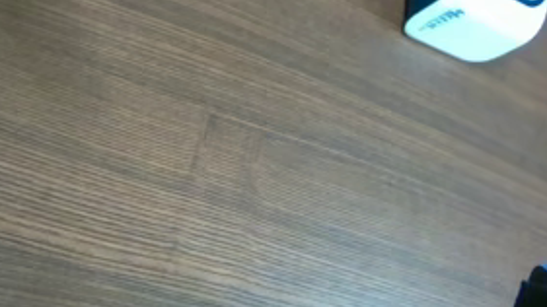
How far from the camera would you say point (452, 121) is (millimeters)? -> 486
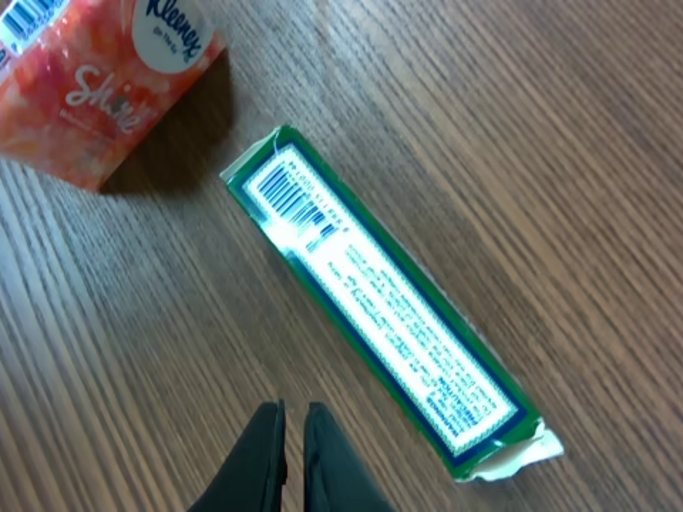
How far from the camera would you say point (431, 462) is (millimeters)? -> 140
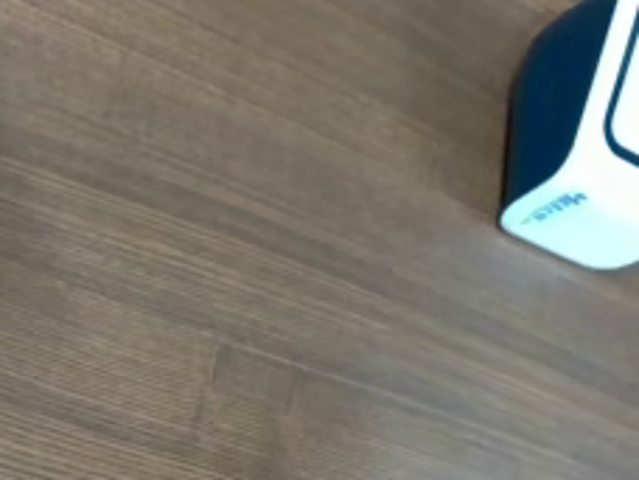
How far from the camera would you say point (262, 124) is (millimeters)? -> 413
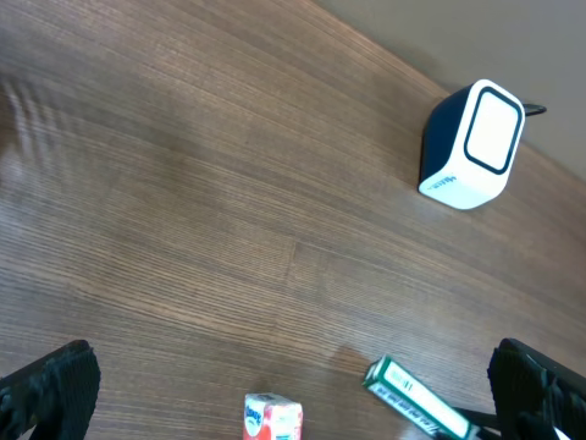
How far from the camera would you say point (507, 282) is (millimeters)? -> 501
